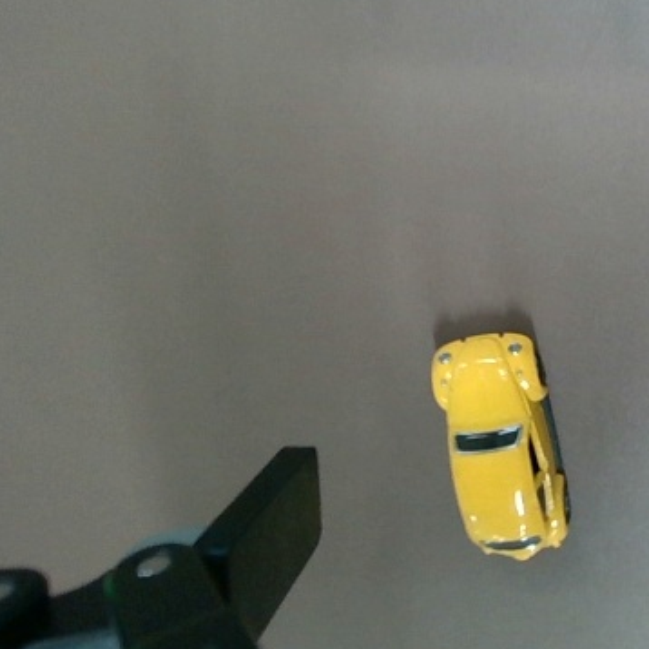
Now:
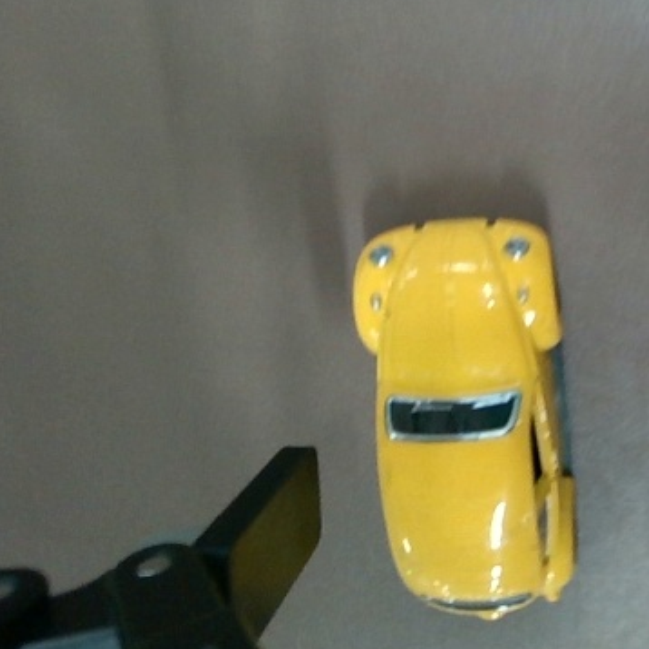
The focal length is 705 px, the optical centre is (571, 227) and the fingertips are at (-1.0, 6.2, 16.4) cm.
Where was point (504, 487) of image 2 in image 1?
[518, 477]
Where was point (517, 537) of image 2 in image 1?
[529, 506]
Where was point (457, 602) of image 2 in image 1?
[498, 538]
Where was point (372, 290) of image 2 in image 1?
[441, 376]
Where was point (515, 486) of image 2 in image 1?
[523, 476]
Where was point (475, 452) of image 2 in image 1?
[500, 458]
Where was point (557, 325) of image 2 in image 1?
[541, 387]
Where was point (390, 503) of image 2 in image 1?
[459, 490]
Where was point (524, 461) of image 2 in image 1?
[526, 461]
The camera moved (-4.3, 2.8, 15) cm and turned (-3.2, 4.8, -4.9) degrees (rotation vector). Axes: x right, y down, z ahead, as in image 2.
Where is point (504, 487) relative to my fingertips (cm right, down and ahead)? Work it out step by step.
Same point in image 1: (518, 477)
Lens distortion: small
Corrected for the turn = (518, 477) rotated by (3.2, -4.8, 4.9) degrees = (440, 428)
Shift in x = 440 - 504 = -64 px
Pixels from centre = 440 - 571 = -131 px
Depth = (focal length * move right - pixels from centre * move ahead) / shift = (705 * (-4.3) - (-131) * 15) / (-64) = (-3031.5 - (-1965)) / (-64) = -1066.5 / (-64) = 16.7 cm
Right of the camera = (x - centre x) * depth / focal length = (504 - 571) * 16.7 / 705 = -1.6 cm
Down from the camera = (y - centre y) * depth / focal length = (487 - 227) * 16.7 / 705 = 6.2 cm
Offset = (right, down, depth) - fingertips = (-1.6, 6.2, 16.7) - (-1.0, 6.2, 16.4) = (-0.6, 0.0, 0.3) cm
Is that point where the fingertips would close? yes
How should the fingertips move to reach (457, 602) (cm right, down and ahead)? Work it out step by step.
Same point in image 1: (498, 538)
Lens distortion: small
Corrected for the turn = (498, 538) rotated by (3.2, -4.8, 4.9) degrees = (415, 486)
Shift in y = 486 - 602 = -116 px
Pixels from centre = 486 - 227 = 259 px
Depth = (focal length * move down - pixels from centre * move ahead) / shift = (705 * 2.8 - 259 * 15) / (-116) = (1974 - 3885) / (-116) = -1911 / (-116) = 16.5 cm
Right of the camera = (x - centre x) * depth / focal length = (457 - 571) * 16.5 / 705 = -2.7 cm
Down from the camera = (y - centre y) * depth / focal length = (602 - 227) * 16.5 / 705 = 8.8 cm
Offset = (right, down, depth) - fingertips = (-2.7, 8.8, 16.5) - (-1.0, 6.2, 16.4) = (-1.7, 2.6, 0.1) cm
Is that point where the fingertips would close? no
